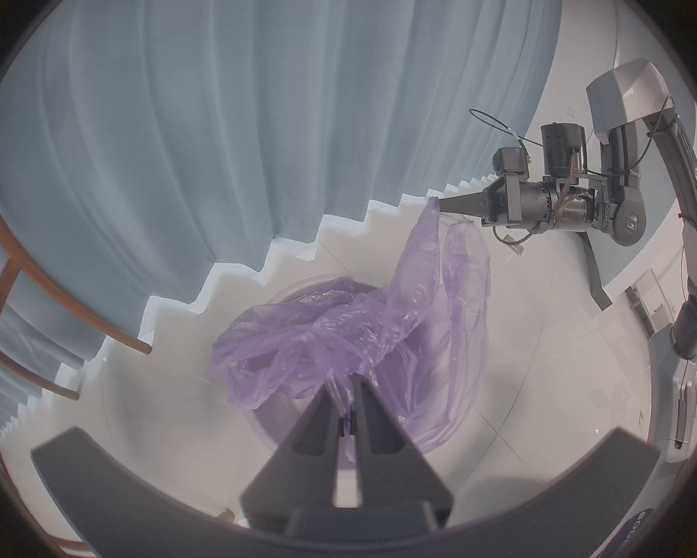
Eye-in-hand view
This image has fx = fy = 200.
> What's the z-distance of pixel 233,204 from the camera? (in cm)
32.8 centimetres.
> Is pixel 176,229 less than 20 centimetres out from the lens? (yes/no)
No.
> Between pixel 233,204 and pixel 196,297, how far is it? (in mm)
272 millimetres.
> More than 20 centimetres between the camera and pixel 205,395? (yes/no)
Yes.
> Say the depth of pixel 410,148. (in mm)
557 millimetres.
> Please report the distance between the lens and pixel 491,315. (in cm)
51.7 centimetres.
